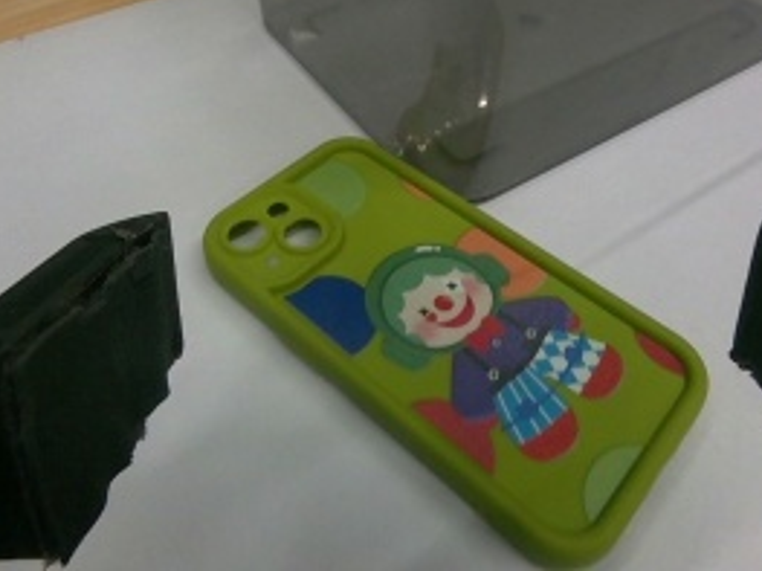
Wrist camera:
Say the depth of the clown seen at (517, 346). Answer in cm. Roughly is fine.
about 18 cm
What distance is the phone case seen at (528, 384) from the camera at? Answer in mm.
about 173 mm
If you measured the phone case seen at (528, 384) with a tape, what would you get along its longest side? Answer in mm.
about 147 mm
